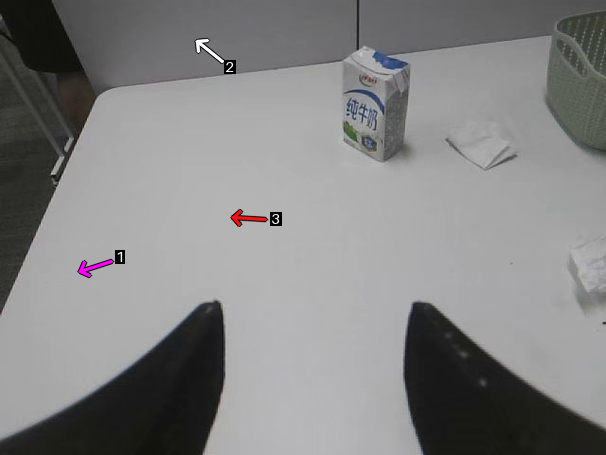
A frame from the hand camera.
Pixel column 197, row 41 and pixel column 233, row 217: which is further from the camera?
It would be pixel column 197, row 41.
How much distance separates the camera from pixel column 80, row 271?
Close to 43.9cm.
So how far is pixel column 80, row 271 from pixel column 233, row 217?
Estimated: 15.1cm.
